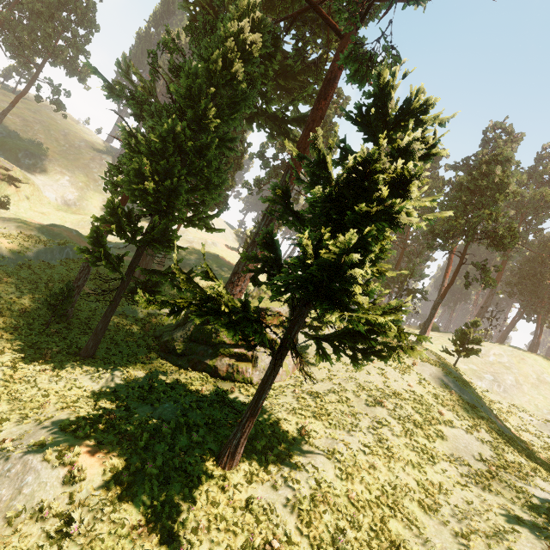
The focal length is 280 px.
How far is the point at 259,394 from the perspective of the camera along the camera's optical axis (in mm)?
10570

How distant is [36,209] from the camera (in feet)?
151

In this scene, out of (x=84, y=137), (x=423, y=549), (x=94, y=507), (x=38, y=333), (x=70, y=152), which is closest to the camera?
(x=94, y=507)

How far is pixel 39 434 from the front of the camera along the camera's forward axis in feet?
33.6

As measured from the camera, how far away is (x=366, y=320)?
10703 millimetres

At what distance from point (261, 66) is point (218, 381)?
83.7 ft

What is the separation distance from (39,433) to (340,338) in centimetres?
1191

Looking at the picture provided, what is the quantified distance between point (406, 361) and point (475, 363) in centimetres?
1708

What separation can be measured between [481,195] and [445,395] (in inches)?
889

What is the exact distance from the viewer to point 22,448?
30.1ft

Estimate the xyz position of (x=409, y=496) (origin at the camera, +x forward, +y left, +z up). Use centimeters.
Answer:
(1168, -571, -940)

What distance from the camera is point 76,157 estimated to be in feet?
208

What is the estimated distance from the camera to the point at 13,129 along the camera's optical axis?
56344mm

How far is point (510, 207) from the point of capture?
1980 inches

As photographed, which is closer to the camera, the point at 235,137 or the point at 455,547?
the point at 455,547

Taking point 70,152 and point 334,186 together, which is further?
point 70,152

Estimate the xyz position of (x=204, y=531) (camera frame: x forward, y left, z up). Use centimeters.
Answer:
(809, 208, -754)

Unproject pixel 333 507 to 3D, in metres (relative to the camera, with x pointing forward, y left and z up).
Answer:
(10.07, -2.12, -8.51)

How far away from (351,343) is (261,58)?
24.8 m

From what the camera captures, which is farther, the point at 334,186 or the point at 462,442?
the point at 462,442

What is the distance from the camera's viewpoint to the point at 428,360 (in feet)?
79.6

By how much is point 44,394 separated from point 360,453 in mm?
15331

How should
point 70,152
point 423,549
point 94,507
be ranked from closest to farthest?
point 94,507
point 423,549
point 70,152
